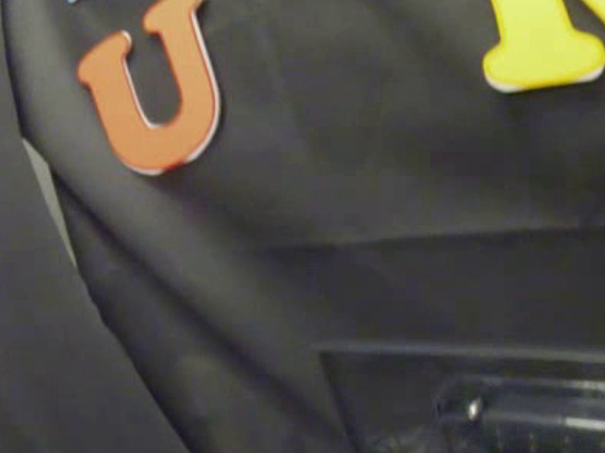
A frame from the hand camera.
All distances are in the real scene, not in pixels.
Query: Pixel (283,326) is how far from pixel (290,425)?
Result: 11.5 in
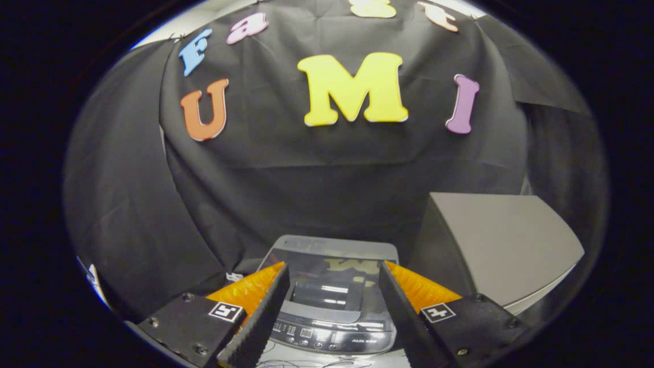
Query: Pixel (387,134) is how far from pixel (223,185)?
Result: 18.2 in
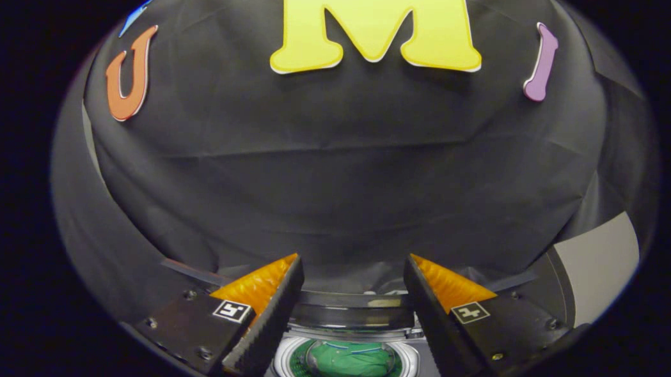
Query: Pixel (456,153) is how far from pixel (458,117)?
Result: 3.5 in
